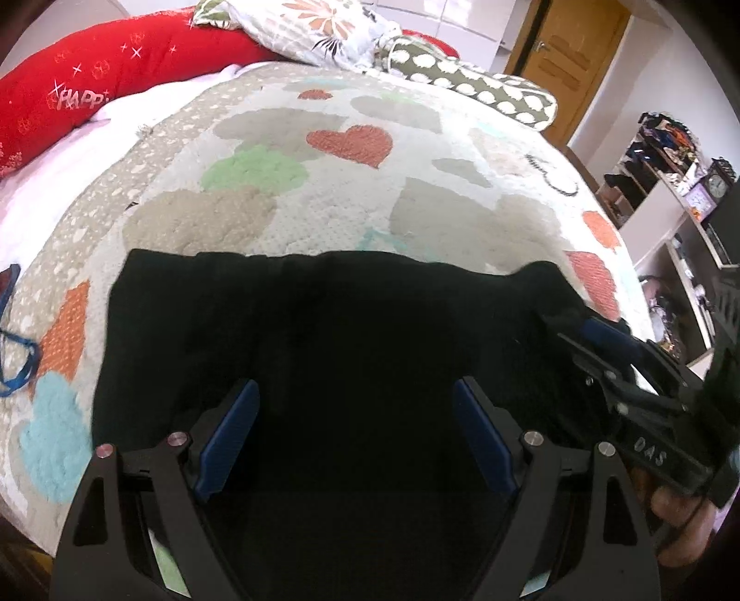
Measured from the camera, the spot at 352,155 is 0.250 m away.
From the viewpoint of this photo, the spot at 481,184 is 0.264 m away.
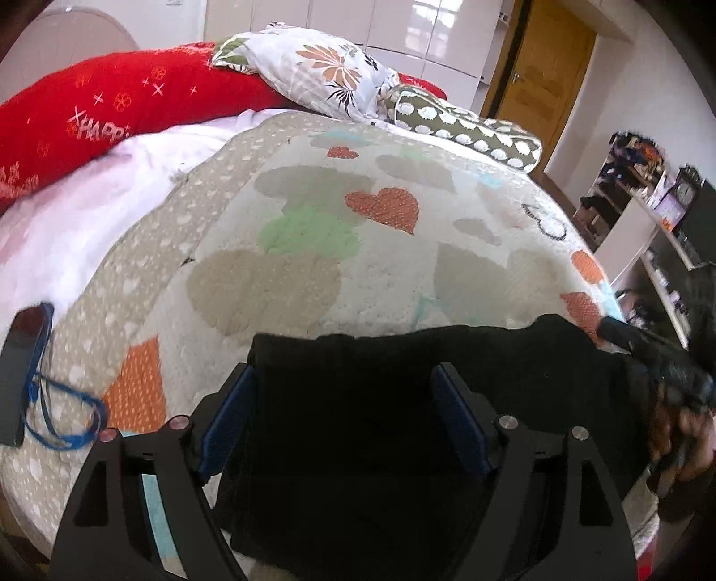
Measured from the camera, the spot at 283,325 is 0.194 m away.
From the viewpoint of this photo, the spot at 378,128 is 0.520 m away.
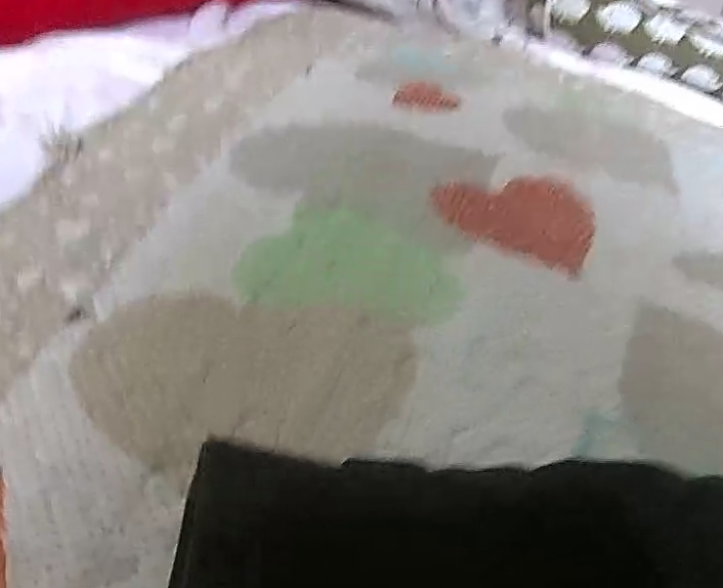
Measured from the camera, the spot at 542,288 is 0.284 m away.
From the viewpoint of this photo, the spot at 516,70 is 0.513 m away.
